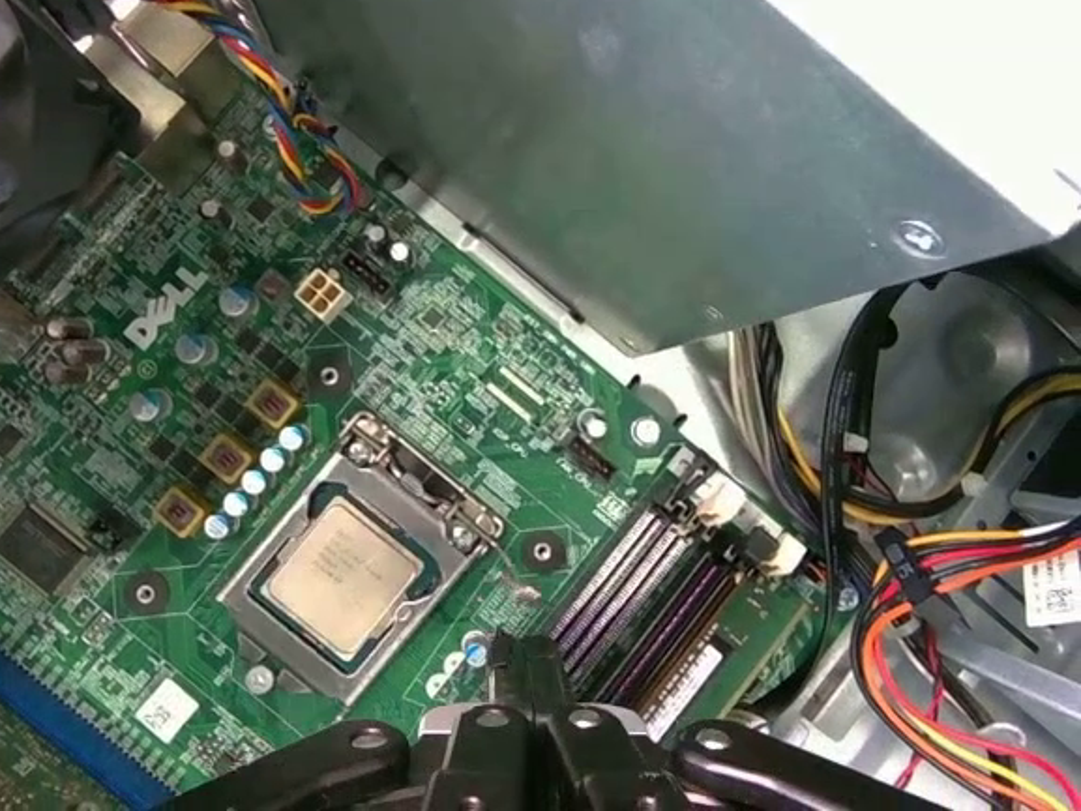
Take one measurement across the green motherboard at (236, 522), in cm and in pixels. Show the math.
Actual size ≈ 16.1 cm
Edge pixels: (84, 719), (451, 245)
Apparent size = √((451 − 84)² + (719 − 245)²) = 599 px
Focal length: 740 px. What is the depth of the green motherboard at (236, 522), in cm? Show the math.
Depth = focal length × actual size ÷ apparent size = 740 × 16.1 ÷ 599 = 19.9 cm
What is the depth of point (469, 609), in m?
0.202
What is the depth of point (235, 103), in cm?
20.7
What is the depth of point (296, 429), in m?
0.195
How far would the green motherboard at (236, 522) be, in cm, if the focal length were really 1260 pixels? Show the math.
Depth = focal length × actual size ÷ apparent size = 1260 × 16.1 ÷ 599 = 33.9 cm
